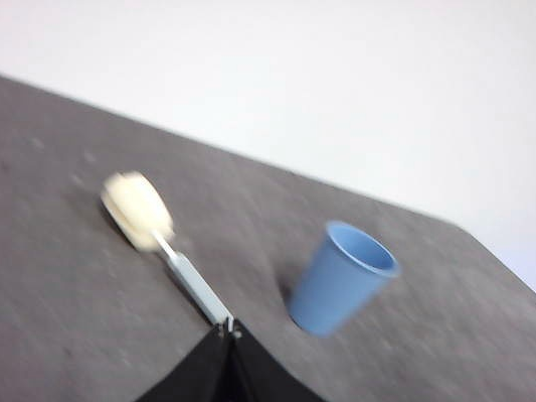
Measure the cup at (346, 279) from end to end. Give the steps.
True size ≈ 12.1 cm
Edges: (319, 335), (369, 235)
Apparent size = sqrt((369 - 319)^2 + (335 - 235)^2) = 112 px
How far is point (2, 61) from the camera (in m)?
0.660
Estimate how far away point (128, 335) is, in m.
0.378
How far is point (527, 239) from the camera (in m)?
1.210
